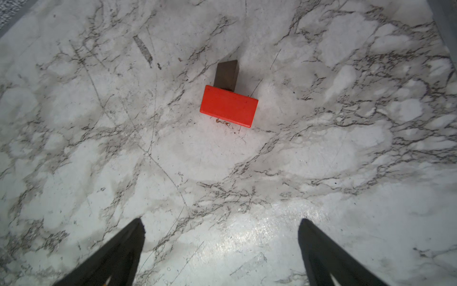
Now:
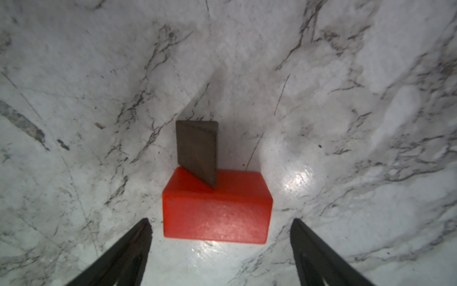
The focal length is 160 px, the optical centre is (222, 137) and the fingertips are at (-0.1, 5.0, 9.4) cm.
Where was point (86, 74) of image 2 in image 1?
[182, 33]
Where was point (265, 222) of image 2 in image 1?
[252, 112]
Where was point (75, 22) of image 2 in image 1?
[185, 10]
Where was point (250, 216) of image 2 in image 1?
[244, 108]
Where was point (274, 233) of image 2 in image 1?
[259, 147]
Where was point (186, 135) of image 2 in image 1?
[222, 66]
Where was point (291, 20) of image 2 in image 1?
[285, 22]
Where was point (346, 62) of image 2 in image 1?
[312, 47]
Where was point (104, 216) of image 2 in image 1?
[164, 112]
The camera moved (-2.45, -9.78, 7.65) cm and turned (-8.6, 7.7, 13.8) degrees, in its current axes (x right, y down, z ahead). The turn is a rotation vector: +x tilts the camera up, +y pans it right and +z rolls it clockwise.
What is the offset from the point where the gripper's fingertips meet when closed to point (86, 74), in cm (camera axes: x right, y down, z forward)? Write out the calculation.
In image 1: (182, 33)
Lens distortion: small, but non-square pixels can throw off triangulation
Depth ≈ 9.8 cm
Right of the camera ≈ -8.4 cm
Down from the camera ≈ -3.6 cm
From the fingertips = (right, down, depth) - fingertips = (-8.4, -3.6, 9.8) - (-0.1, 5.0, 9.4) = (-8.3, -8.6, 0.4) cm
Between the fingers? no
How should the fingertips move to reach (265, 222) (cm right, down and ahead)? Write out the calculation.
In image 1: (252, 112)
Lens distortion: small
With the camera's turn undone = (252, 112) rotated by (8.6, -7.7, -13.8) degrees = (221, 83)
Disparity in y = 83 - 222 = -139 px
Pixels from centre = 83 - 137 = -54 px
Depth = (focal length · move down - pixels from centre · move ahead) / disparity = (160 · (-9.78) - (-54) · 7.65) / (-139) = (-1564.8 - (-413.1)) / (-139) = -1151.7 / (-139) = 8.3 cm
Right of the camera ≈ 2.2 cm
Down from the camera ≈ 4.1 cm
From the fingertips = (right, down, depth) - fingertips = (2.2, 4.1, 8.3) - (-0.1, 5.0, 9.4) = (2.3, -0.9, -1.1) cm
Between the fingers? maybe
